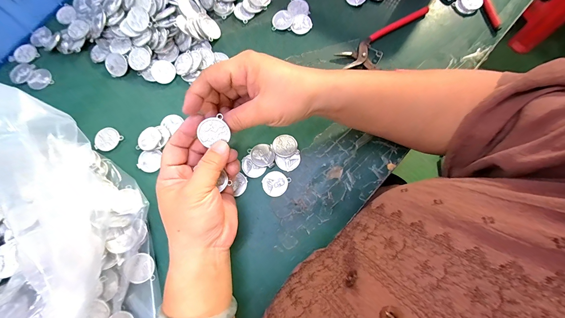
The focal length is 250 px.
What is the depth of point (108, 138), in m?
0.309
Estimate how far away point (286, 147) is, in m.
0.303
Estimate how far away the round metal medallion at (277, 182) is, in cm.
29.7
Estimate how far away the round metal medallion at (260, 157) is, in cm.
30.3
